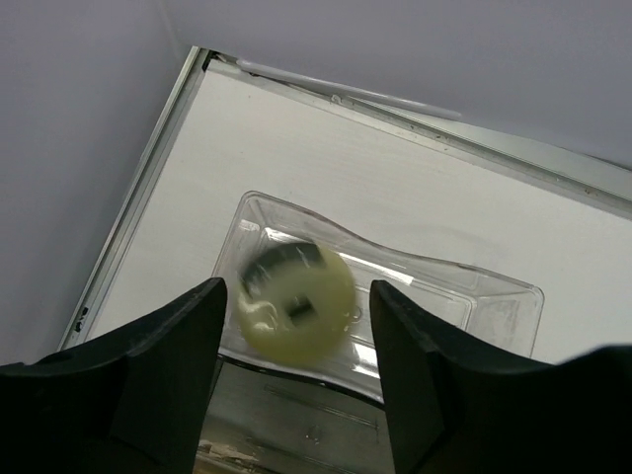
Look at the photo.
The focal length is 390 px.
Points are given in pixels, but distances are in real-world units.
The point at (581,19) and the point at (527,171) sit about 11.7 centimetres from each other.
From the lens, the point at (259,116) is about 27.4 centimetres away.
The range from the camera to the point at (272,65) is 30.2 centimetres.
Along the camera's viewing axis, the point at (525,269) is 26.0 centimetres out.
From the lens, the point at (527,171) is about 28.3 centimetres away.
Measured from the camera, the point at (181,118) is 27.9 centimetres away.
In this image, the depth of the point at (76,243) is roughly 26.2 centimetres.
